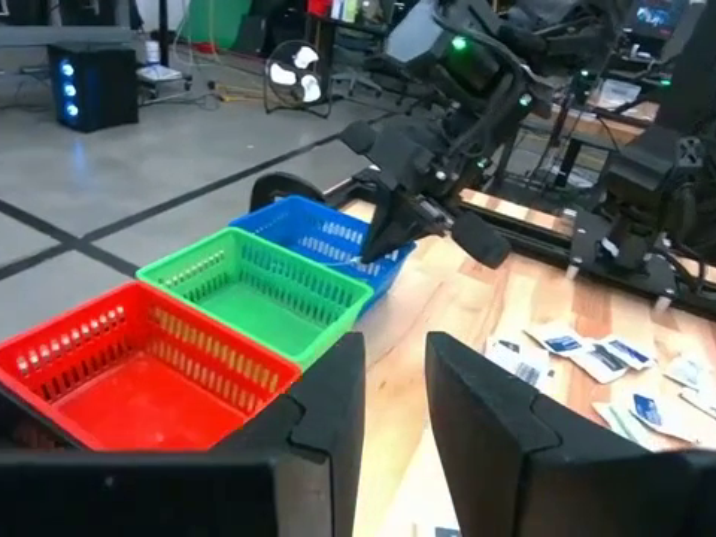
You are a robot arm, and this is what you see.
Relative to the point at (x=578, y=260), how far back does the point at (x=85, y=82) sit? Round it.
2.3 meters

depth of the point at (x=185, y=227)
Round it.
2.2 meters

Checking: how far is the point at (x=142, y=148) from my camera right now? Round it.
3.0 meters

